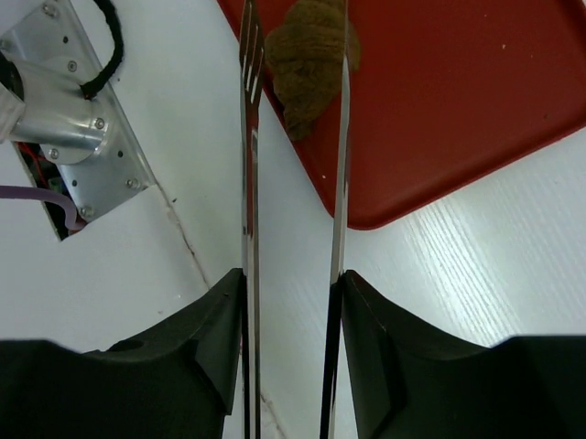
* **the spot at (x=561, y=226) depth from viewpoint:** 10.5 in.
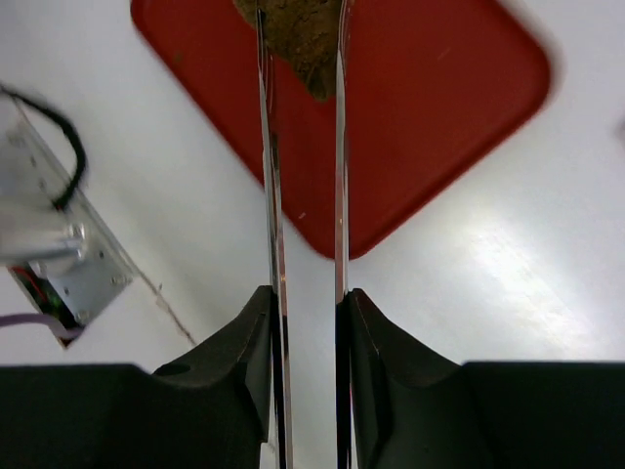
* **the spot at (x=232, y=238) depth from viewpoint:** 13.4 in.
